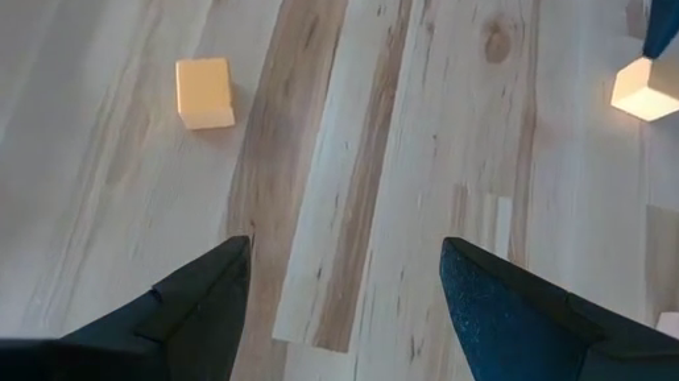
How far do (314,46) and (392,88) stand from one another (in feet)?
0.19

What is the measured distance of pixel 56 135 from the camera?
0.768ft

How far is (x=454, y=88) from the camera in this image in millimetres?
286

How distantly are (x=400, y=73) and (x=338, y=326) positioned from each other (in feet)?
0.54

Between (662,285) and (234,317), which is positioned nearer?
(234,317)

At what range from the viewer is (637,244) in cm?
28.4

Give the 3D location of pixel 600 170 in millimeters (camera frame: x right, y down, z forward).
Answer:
(172, -13, 291)

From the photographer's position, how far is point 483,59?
295mm

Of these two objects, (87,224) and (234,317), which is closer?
(234,317)

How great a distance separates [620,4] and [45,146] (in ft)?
1.32

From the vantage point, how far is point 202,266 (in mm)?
84

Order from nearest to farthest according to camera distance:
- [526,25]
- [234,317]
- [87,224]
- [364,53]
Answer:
1. [234,317]
2. [87,224]
3. [364,53]
4. [526,25]

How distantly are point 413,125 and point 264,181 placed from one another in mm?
101

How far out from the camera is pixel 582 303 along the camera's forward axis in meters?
0.07

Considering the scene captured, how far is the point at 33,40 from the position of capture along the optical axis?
0.24 metres

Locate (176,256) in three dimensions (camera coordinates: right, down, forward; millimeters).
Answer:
(-91, 37, 232)

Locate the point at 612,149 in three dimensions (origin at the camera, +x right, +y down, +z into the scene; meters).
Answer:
(0.183, -0.028, 0.296)

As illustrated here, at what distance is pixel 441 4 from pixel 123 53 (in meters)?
0.21

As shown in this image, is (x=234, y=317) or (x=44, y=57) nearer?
(x=234, y=317)

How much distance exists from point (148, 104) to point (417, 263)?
0.610 ft

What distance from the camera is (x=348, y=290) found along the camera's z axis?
0.24m

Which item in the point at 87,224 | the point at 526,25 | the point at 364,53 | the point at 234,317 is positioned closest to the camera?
the point at 234,317

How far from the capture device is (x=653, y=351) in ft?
0.19
